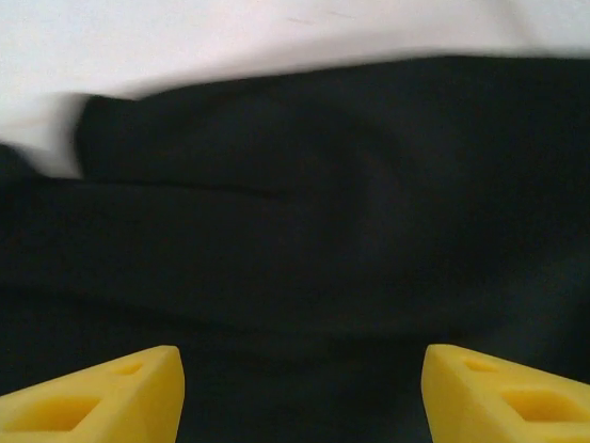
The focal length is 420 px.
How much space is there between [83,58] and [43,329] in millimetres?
157

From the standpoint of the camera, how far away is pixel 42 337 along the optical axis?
0.189 metres

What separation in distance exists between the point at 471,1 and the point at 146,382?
472 mm

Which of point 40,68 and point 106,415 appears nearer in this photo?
point 106,415

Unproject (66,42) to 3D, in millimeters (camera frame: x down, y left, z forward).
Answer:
(-107, 136, 246)

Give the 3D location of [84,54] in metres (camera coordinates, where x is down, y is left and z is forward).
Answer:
(-0.100, 0.126, 0.248)

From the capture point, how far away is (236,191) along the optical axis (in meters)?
0.224

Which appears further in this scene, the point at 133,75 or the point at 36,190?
the point at 133,75

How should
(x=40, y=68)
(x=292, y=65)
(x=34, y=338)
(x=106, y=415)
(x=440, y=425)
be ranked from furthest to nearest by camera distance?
(x=292, y=65) → (x=40, y=68) → (x=34, y=338) → (x=440, y=425) → (x=106, y=415)

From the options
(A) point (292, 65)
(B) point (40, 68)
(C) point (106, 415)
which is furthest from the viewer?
(A) point (292, 65)

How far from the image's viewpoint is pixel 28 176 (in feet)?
0.685

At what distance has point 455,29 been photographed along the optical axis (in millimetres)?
392

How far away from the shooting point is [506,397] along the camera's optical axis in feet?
0.231

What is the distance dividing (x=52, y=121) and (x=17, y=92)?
0.079ft

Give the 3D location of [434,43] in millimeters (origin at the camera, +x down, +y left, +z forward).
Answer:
(-162, -127, 375)

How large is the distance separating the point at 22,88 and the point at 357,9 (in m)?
0.261

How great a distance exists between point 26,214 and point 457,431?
0.683 feet

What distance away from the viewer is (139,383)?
74 mm

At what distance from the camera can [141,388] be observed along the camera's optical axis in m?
0.074

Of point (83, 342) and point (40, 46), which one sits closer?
point (83, 342)

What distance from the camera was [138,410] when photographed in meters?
0.072

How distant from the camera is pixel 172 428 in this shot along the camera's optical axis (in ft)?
0.297
